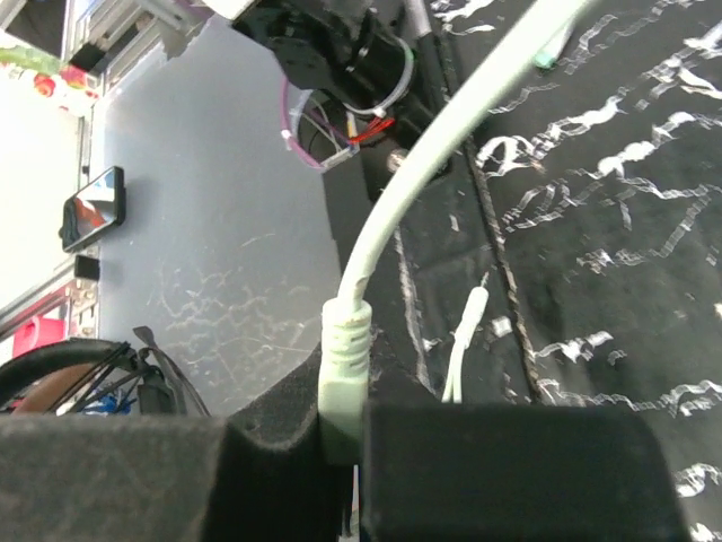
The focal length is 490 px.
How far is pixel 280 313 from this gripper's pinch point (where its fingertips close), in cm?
27.6

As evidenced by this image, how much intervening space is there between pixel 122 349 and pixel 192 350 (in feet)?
0.240

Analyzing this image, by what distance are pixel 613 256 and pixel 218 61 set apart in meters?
0.491

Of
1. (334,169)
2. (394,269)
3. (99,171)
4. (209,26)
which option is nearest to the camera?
(394,269)

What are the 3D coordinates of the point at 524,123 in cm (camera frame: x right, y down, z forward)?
(10.7, -9.7, 31.7)

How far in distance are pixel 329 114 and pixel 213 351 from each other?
0.241m

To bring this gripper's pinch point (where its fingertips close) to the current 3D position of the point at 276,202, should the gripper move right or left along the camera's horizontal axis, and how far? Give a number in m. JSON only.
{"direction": "left", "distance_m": 0.075}

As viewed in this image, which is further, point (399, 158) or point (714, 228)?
point (399, 158)

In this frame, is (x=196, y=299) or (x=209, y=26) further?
(x=209, y=26)

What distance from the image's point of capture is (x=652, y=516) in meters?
0.028

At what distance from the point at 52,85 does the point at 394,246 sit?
0.657 metres

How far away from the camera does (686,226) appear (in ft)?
0.812

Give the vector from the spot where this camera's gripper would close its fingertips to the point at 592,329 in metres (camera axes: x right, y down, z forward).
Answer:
(0.130, 0.013, 0.115)

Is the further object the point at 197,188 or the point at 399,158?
the point at 197,188

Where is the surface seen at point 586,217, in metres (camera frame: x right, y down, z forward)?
(0.131, -0.031, 0.280)

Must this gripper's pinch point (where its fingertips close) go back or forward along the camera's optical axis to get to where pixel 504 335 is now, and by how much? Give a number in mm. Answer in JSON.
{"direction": "forward", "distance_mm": 146}

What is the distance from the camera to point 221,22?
23.15 inches

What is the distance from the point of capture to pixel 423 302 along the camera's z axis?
0.336m

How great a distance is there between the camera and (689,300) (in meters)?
0.240

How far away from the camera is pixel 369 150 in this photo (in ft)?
1.287

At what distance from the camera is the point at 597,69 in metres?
0.295

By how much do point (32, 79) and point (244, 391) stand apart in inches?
23.90

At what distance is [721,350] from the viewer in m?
0.227

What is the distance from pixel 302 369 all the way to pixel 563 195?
0.240 metres

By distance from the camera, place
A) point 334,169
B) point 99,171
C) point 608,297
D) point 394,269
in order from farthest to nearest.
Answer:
point 99,171, point 334,169, point 394,269, point 608,297

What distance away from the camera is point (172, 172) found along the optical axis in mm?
581

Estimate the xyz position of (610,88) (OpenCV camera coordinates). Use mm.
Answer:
(150, -110, 288)
